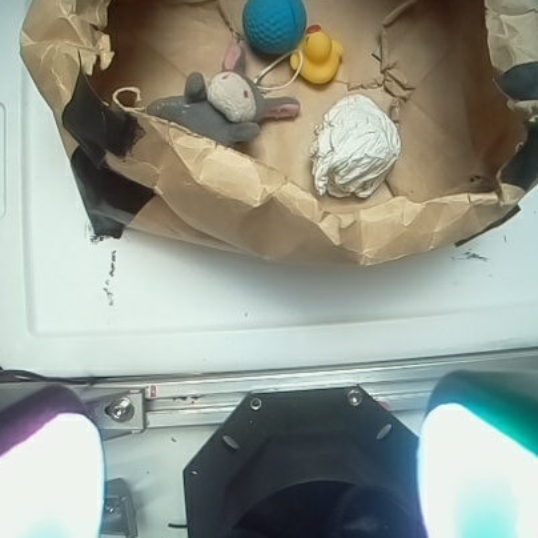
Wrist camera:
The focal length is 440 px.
- Give your best guess for how wide the yellow duck is. Use mm. Tell me briefly.
- roughly 29 mm
